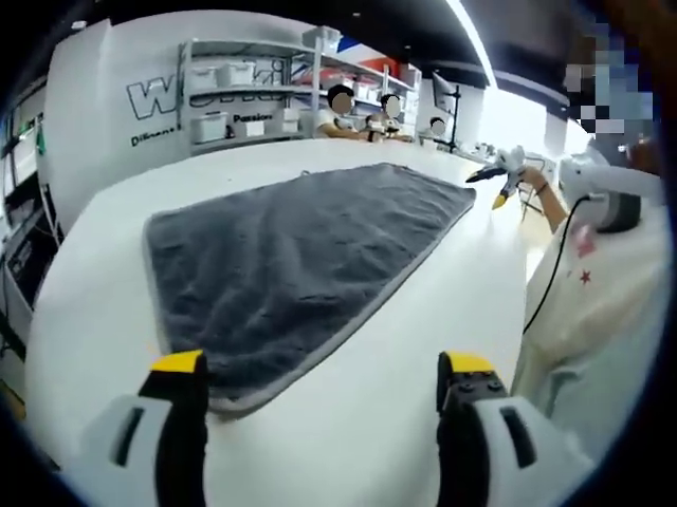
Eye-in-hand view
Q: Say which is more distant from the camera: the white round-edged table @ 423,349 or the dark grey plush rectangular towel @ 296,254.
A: The dark grey plush rectangular towel.
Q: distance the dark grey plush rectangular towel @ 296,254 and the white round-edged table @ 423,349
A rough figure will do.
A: 15cm.
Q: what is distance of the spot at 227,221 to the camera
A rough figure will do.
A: 27cm.
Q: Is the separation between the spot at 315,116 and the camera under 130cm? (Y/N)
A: N.
